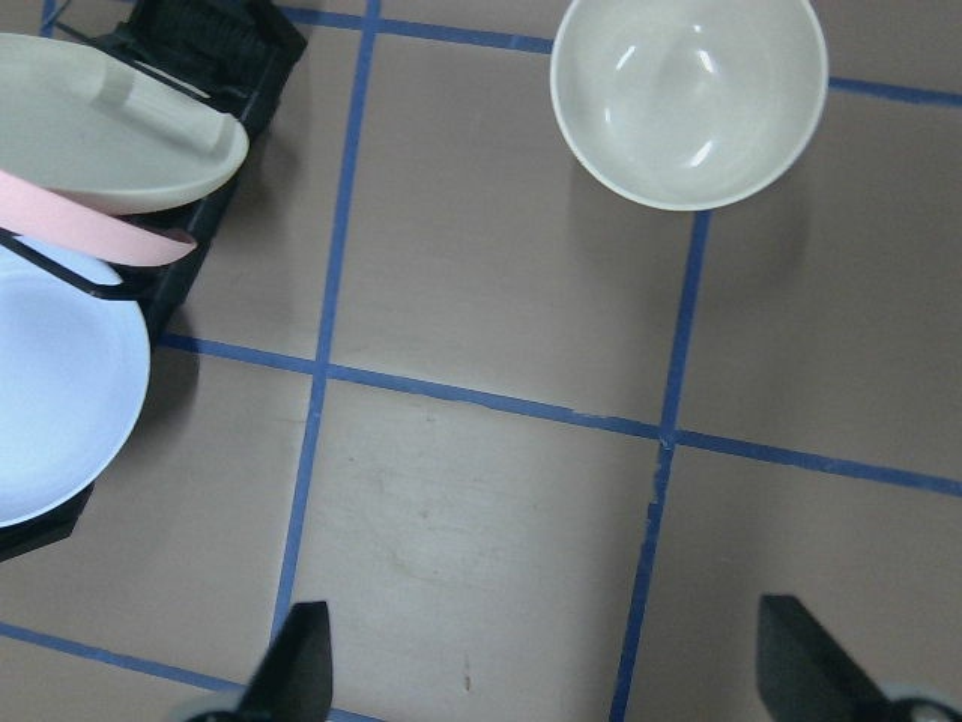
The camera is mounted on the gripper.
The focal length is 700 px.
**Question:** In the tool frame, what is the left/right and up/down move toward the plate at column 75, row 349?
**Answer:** 30.2 cm to the left and 3.0 cm up

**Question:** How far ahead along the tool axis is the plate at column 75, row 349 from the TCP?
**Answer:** about 33.1 cm

